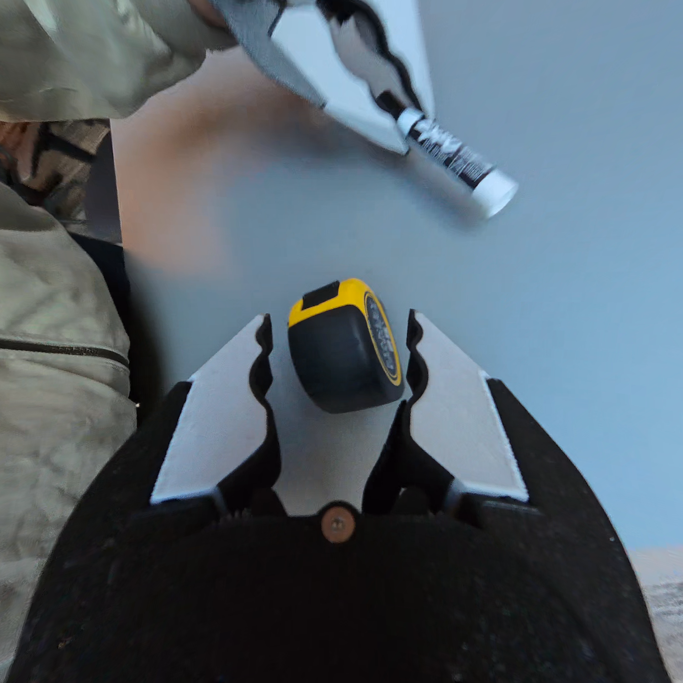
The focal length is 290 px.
more distant of point [296, 50] / point [24, 46]	point [24, 46]
more distant of point [378, 313] / point [10, 402]	point [10, 402]
more distant of point [188, 44] / point [370, 403]	point [188, 44]
point [306, 88] depth estimate (centimeters)	17
distance from point [10, 402] to point [306, 88] (centimeters)	31
